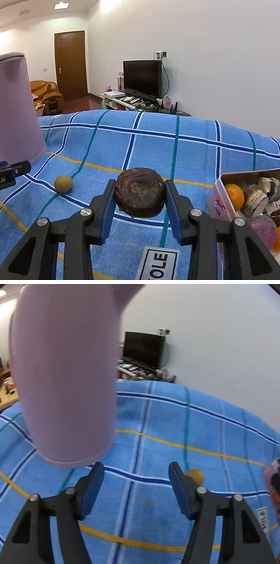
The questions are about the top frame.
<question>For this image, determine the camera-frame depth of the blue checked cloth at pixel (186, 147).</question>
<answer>25.0 centimetres</answer>
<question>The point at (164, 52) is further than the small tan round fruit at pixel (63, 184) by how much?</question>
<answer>134.1 centimetres</answer>
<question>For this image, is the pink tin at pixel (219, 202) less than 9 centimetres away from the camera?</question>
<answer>no</answer>
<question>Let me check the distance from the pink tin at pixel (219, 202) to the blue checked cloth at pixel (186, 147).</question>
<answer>11.9 centimetres</answer>
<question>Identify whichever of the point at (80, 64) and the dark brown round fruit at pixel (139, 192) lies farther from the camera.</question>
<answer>the point at (80, 64)</answer>
